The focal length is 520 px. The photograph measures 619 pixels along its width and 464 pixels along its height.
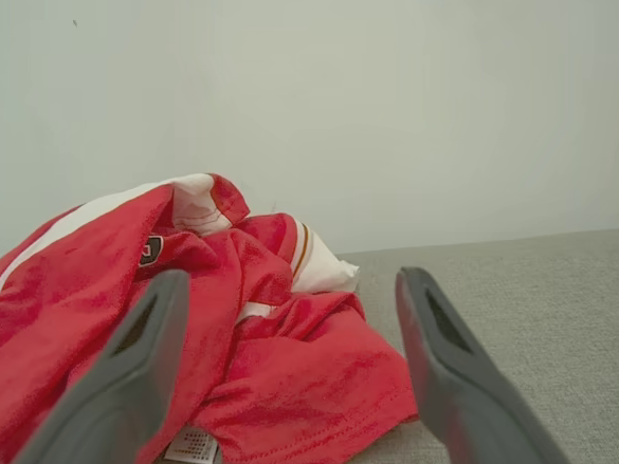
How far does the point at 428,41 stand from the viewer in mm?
577

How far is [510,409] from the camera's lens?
0.246 ft

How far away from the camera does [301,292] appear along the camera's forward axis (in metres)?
0.365

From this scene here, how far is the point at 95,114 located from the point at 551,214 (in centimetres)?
56.4

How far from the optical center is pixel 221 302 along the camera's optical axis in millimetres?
277

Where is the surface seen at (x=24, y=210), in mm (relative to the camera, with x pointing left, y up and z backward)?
(382, 28, -698)

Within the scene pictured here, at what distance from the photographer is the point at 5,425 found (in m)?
0.204

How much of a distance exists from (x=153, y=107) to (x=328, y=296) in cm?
40.5

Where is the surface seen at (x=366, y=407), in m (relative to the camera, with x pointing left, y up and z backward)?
(-0.028, -0.086, -0.248)

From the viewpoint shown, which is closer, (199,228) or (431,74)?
(199,228)

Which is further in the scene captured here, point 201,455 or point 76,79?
point 76,79

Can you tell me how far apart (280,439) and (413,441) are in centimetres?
6.8

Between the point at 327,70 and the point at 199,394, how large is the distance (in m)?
0.444

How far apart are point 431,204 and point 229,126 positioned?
0.261 m

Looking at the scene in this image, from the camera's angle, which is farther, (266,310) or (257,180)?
(257,180)

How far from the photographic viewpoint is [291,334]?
0.308m

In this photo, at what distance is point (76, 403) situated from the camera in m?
0.076

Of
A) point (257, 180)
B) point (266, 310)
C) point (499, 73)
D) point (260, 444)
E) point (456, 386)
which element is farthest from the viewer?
point (257, 180)

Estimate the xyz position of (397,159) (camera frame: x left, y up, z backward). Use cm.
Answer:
(-10.4, 8.6, -62.2)

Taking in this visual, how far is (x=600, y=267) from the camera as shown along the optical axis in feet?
1.312

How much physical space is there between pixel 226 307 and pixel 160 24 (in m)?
0.441

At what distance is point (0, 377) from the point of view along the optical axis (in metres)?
0.224

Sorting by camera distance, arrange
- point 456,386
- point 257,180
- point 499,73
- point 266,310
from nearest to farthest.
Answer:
point 456,386, point 266,310, point 499,73, point 257,180
